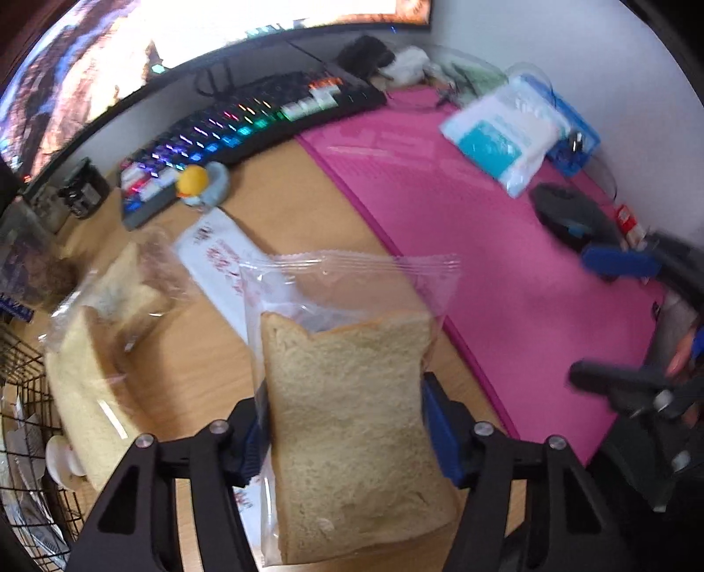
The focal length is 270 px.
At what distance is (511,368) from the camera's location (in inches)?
5.59

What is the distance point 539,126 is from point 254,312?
311 mm

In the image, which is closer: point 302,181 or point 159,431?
point 159,431

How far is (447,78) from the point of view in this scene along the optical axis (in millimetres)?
299

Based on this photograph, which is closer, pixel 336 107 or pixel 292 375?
pixel 292 375

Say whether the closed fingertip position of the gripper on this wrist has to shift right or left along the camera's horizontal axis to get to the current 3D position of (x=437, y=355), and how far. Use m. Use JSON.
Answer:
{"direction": "right", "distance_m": 0.052}

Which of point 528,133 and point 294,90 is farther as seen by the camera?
point 294,90

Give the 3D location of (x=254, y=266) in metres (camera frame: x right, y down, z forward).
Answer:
(-0.057, -0.019, 0.156)

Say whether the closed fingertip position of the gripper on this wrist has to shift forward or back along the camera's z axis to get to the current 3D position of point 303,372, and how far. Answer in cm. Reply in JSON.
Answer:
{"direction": "back", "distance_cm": 3.1}

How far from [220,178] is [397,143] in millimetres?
167

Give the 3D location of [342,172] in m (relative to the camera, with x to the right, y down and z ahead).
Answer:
(-0.005, -0.106, 0.209)

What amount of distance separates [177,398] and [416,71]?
460 mm

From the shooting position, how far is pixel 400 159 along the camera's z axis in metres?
0.216

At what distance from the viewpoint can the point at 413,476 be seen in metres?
0.095

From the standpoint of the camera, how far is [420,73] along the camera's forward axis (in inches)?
10.83

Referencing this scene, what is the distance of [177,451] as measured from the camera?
65mm

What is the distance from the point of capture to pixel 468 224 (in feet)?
0.610

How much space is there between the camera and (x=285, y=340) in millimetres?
102

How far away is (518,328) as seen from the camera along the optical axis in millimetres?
152

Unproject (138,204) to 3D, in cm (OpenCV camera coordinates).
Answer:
(-19.9, -8.9, 18.7)

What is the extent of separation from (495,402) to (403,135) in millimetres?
250

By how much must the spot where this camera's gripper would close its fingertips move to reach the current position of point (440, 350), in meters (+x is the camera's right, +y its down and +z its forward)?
(0.054, -0.004, 0.020)

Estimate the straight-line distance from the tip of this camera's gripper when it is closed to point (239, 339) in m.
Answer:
0.072

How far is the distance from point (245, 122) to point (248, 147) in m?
0.034

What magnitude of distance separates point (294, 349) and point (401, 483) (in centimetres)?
7.3

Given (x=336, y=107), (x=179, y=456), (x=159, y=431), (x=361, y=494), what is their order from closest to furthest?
(x=179, y=456) < (x=361, y=494) < (x=159, y=431) < (x=336, y=107)

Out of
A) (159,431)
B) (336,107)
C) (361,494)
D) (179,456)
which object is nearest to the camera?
(179,456)
